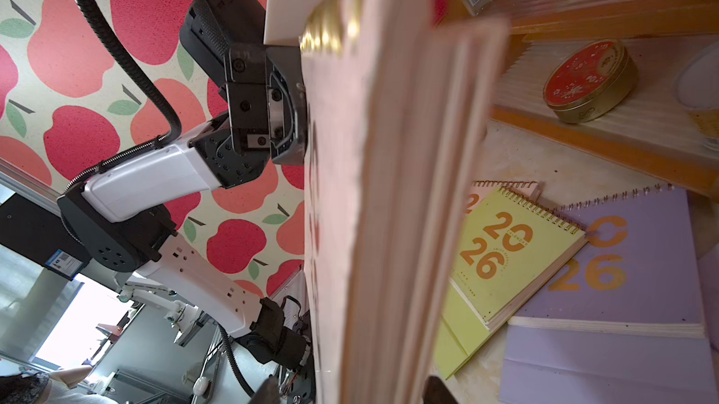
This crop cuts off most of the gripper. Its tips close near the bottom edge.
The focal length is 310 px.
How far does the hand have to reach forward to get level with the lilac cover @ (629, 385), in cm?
10.3 centimetres.

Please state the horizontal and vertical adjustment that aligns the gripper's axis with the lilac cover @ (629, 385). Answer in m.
Right by 0.222 metres / down by 0.129 metres.

